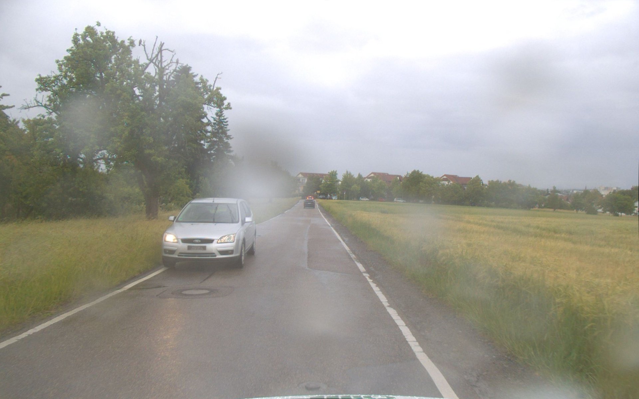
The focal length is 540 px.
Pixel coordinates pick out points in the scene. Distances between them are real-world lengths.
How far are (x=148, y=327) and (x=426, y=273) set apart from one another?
529 cm

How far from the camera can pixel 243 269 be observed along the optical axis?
38.6 ft

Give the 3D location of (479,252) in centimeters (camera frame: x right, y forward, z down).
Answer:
(271, 941, 95)

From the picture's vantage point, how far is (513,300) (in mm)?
6820

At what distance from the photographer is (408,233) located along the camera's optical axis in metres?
16.8

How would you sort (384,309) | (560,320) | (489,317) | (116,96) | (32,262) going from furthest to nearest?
(116,96)
(32,262)
(384,309)
(489,317)
(560,320)

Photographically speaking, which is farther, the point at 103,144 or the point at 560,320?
the point at 103,144

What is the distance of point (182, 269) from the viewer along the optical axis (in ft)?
38.2

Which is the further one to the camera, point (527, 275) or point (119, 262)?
point (119, 262)

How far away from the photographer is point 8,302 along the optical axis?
6.92 metres

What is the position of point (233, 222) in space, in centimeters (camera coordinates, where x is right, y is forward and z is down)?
(-211, 1246, 59)

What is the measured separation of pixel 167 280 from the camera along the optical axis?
33.0ft

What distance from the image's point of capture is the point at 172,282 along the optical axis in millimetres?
9871

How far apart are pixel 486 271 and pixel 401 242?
691cm

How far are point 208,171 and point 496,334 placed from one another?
6874cm

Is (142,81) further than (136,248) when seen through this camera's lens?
Yes

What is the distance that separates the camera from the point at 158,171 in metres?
27.6

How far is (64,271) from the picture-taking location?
29.0 ft

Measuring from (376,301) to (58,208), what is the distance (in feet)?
97.6

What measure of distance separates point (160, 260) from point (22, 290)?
17.4 feet

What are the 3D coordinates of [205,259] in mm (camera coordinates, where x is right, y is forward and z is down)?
(-2573, 11613, 1313)

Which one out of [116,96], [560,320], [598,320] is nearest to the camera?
[598,320]

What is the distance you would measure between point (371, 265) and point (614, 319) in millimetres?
8315
